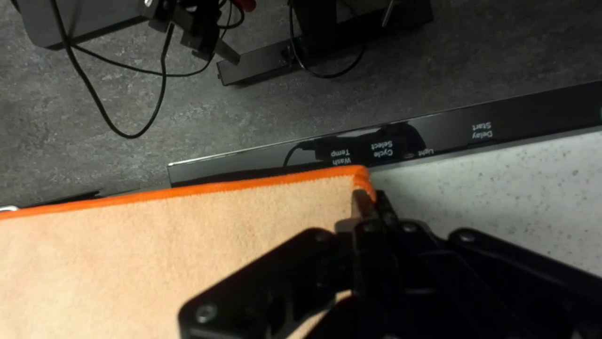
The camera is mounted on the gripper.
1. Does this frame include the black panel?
Yes
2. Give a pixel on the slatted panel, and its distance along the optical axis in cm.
Not in this picture
